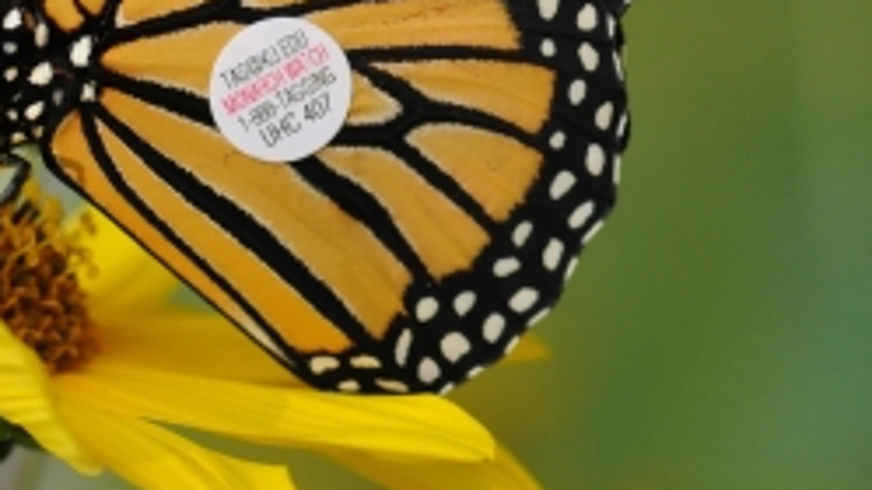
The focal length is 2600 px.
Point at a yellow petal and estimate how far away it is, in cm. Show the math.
Position in the image: (281, 411)
Edge pixels: (57, 379), (492, 442)
Size in the image = sqrt((492 - 57)^2 + (442 - 379)^2) = 440 px
Real size: about 2.5 cm
Depth = focal length * real size / size in the image = 2600 * 2.5 / 440 = 14.8 cm
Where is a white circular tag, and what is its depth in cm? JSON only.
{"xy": [281, 89], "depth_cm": 16.5}
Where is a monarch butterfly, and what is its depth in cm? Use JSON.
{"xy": [379, 12], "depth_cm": 17.1}
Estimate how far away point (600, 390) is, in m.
0.244
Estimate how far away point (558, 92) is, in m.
0.167
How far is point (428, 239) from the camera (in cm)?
16.6
